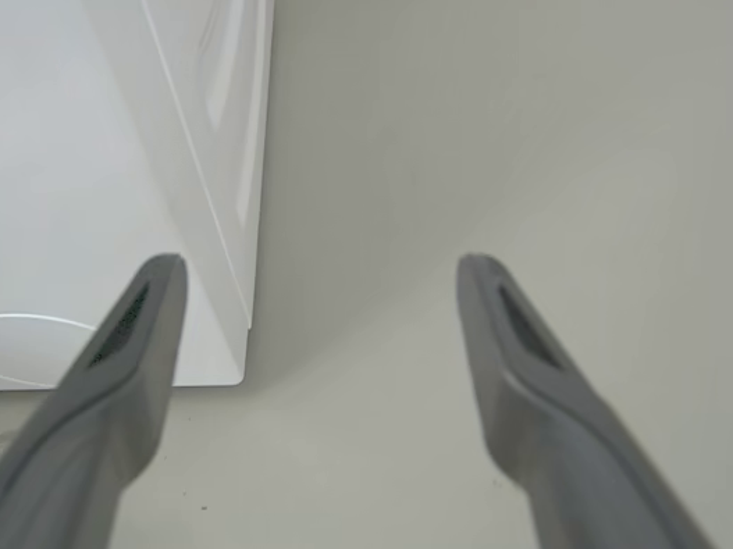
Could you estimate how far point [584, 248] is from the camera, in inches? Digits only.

22.2

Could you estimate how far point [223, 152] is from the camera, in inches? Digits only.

17.2

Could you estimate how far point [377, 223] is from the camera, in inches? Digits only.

23.0

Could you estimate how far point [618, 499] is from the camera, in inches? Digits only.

3.0

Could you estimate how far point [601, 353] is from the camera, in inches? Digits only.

20.1

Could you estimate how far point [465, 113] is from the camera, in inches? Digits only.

25.7

